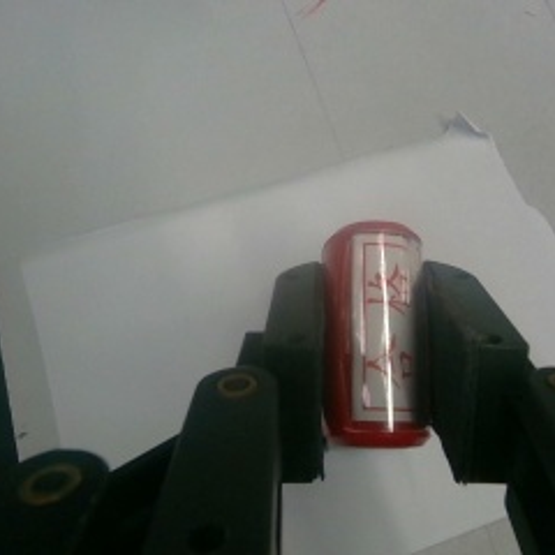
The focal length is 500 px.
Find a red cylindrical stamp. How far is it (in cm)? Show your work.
Position in the image: (371, 255)
Endpoints: (371, 222), (377, 444)
Apparent size = sqrt((377 - 371)^2 + (444 - 222)^2) = 222 px
Actual size ≈ 4.1 cm
Depth = focal length * actual size / apparent size = 500 * 4.1 / 222 = 9.2 cm
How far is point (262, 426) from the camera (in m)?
0.062
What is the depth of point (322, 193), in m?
0.151
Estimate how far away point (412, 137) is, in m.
0.160
